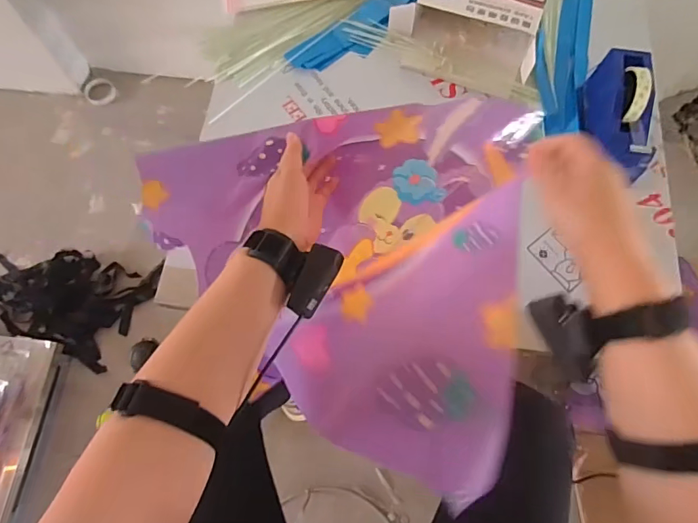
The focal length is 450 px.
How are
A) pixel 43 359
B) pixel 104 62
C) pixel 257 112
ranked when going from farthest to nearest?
pixel 104 62 → pixel 43 359 → pixel 257 112

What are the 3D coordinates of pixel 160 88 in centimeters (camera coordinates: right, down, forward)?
(-54.9, -50.6, 131.6)

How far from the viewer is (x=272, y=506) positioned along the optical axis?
1.839 feet

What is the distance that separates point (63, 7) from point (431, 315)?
1204mm

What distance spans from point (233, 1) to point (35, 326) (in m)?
0.858

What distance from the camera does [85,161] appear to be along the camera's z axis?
1188 mm

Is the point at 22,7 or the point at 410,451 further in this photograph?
the point at 22,7

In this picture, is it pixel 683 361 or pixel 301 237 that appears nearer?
pixel 683 361

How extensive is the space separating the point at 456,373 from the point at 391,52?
0.631 m

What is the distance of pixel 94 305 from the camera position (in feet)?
3.571

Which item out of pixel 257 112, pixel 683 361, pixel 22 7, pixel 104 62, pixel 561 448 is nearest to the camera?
pixel 683 361

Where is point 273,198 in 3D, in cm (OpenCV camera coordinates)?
(-7.6, -6.4, 45.5)

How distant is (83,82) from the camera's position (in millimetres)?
1277

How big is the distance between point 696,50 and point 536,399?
3.294 ft

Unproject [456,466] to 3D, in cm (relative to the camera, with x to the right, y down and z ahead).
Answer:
(10.5, 20.0, 43.5)

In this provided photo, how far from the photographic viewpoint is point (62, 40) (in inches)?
45.97

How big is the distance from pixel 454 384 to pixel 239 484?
0.302 m

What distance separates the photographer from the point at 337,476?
3.182 feet

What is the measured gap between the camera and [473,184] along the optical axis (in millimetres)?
554

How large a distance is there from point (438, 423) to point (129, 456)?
10.42 inches

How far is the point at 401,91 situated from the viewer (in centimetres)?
80.0

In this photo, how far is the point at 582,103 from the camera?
0.775 metres

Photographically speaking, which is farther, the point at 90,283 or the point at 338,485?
the point at 90,283
